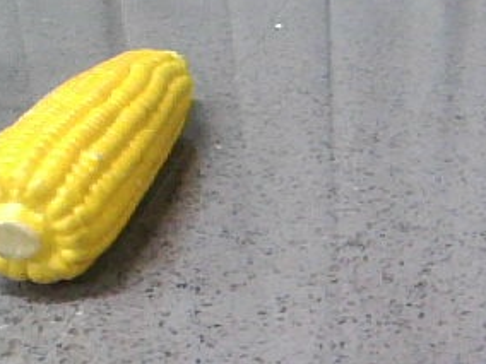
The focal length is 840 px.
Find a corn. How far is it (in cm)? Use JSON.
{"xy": [77, 168], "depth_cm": 27.0}
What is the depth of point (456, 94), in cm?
44.4
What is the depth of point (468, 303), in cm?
27.3
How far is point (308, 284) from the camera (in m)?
0.285
